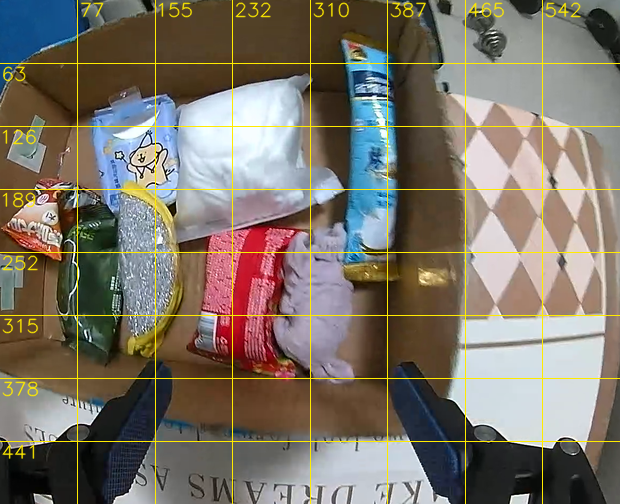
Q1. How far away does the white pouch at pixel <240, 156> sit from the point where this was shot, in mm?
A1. Around 183 millimetres

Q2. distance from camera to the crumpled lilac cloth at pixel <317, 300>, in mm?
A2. Around 184 millimetres

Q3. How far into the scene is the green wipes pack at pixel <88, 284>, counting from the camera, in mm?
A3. Around 186 millimetres

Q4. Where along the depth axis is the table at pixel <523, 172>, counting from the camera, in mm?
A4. Around 250 millimetres

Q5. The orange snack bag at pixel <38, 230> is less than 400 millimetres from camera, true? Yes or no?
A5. Yes

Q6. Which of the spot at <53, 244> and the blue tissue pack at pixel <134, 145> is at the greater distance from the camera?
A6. The blue tissue pack at pixel <134, 145>

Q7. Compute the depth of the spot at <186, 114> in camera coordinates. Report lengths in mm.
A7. Around 198 millimetres

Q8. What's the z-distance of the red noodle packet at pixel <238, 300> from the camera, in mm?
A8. Around 189 millimetres

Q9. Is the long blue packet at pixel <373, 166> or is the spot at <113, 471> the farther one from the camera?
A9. The long blue packet at pixel <373, 166>

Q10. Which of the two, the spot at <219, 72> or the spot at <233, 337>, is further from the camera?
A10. The spot at <219, 72>

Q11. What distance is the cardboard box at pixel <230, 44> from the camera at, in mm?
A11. Around 192 millimetres

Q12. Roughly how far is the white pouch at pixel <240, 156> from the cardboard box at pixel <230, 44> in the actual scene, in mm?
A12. Around 92 millimetres

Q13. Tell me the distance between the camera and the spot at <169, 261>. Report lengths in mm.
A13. Around 183 millimetres

